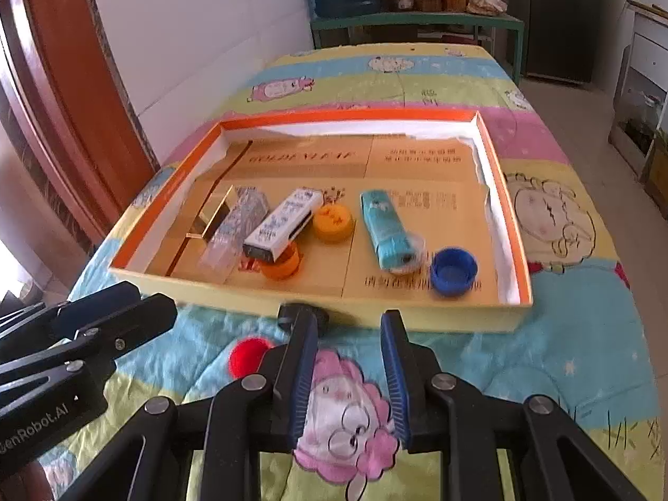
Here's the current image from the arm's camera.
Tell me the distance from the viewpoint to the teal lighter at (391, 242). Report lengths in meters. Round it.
Approximately 0.20 m.
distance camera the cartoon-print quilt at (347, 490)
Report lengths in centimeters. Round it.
That's 13 cm.
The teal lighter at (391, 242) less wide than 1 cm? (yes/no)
no
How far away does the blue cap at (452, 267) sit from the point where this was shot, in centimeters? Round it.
It's 20 cm away.
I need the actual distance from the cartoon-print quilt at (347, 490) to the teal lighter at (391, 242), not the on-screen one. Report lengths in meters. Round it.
~0.14 m
